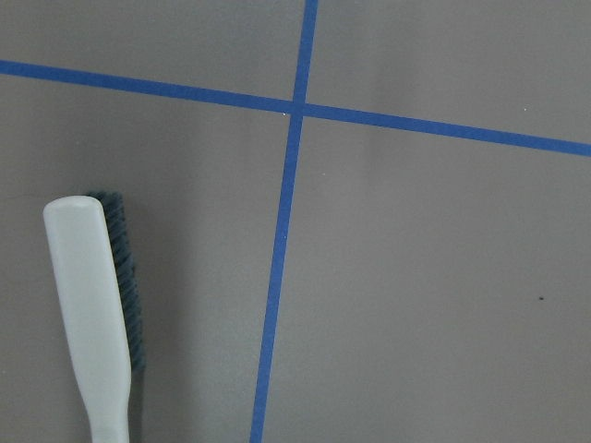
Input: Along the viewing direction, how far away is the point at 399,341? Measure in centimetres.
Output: about 36 centimetres
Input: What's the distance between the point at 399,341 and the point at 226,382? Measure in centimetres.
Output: about 15 centimetres
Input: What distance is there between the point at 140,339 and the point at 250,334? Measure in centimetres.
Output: about 9 centimetres
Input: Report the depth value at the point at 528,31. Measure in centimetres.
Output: about 34 centimetres
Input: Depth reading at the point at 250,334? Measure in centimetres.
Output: about 35 centimetres
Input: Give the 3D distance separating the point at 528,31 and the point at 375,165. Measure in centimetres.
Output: about 17 centimetres
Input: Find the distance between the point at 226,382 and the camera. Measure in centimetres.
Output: about 35 centimetres
